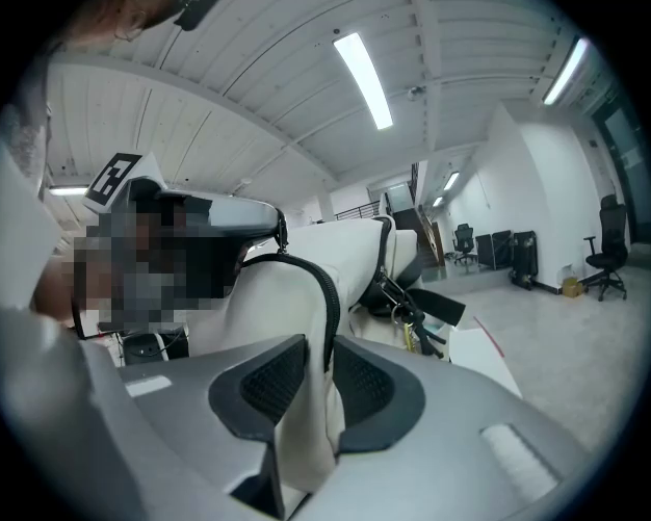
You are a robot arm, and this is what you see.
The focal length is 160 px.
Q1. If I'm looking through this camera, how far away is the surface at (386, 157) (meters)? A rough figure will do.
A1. roughly 2.6 m

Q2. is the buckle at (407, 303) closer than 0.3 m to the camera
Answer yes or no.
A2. yes

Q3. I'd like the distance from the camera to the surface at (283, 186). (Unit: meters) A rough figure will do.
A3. roughly 3.2 m

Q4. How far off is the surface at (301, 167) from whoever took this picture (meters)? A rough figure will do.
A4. roughly 2.6 m

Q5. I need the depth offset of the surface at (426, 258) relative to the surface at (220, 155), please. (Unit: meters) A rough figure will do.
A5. roughly 2.6 m

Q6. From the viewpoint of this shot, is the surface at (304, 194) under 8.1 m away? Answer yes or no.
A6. yes

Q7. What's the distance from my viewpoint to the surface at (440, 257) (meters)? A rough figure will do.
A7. roughly 3.8 m

